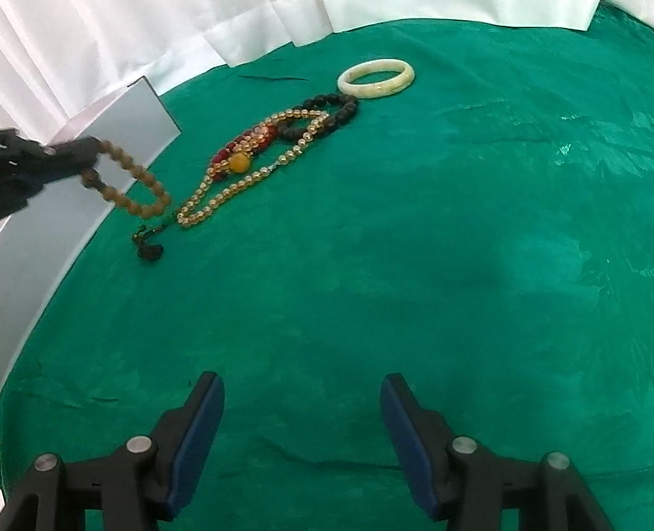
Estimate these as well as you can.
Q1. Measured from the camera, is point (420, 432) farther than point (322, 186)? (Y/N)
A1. N

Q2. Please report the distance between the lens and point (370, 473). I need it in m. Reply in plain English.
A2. Around 0.114 m.

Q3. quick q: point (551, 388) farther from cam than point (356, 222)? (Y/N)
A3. N

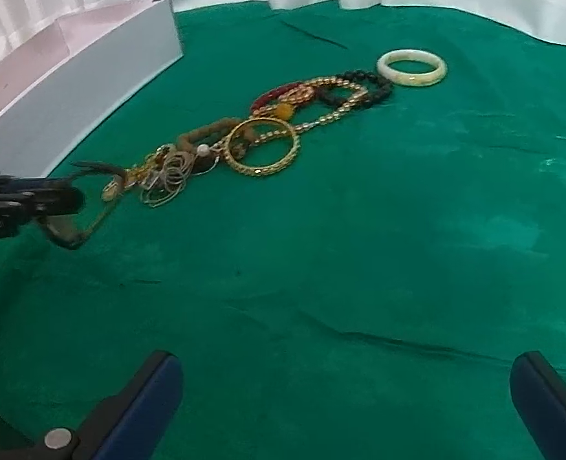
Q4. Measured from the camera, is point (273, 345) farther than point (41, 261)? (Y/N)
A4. N

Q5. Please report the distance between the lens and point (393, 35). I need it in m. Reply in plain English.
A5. Around 0.484 m.

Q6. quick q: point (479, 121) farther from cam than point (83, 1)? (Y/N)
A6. N

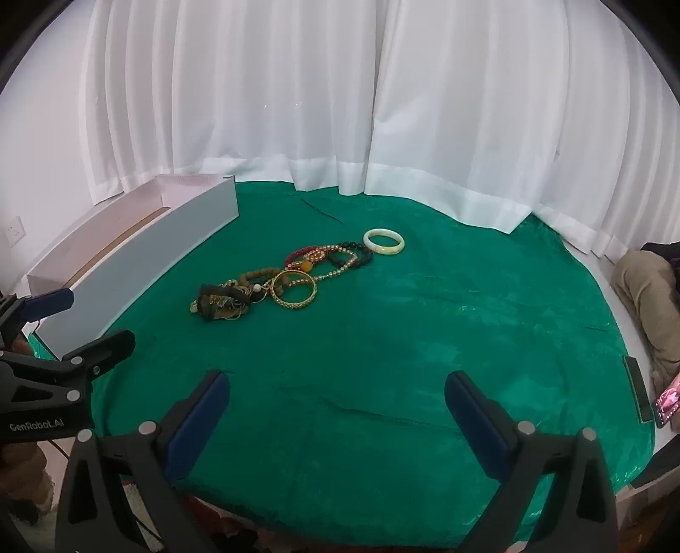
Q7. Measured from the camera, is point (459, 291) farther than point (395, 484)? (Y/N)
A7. Y

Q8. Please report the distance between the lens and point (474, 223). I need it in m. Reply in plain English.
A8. Around 0.577 m.

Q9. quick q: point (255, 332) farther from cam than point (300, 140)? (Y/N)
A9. N

